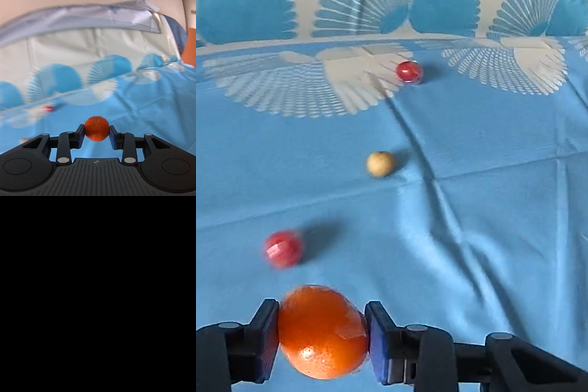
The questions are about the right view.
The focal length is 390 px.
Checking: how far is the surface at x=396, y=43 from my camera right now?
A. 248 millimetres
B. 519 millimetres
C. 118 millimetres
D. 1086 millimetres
B.
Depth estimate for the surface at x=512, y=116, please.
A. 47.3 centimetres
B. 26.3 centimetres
A.
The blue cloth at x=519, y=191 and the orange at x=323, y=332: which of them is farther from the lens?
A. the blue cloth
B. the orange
A.
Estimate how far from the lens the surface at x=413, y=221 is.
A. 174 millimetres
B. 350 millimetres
B.
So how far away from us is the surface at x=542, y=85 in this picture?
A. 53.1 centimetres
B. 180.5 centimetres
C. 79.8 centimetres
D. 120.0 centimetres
A.
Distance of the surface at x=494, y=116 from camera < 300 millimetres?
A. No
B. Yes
A.
